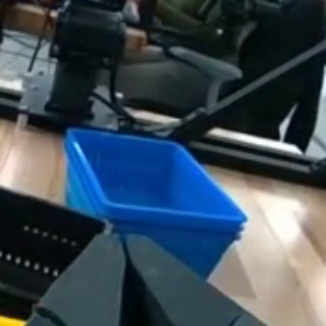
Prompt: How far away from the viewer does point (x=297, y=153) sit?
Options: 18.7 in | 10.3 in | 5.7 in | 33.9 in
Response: 33.9 in

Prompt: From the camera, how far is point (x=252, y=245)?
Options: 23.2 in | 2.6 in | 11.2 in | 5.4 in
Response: 23.2 in

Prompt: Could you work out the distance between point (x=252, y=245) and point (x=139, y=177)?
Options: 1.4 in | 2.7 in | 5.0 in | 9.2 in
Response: 5.0 in

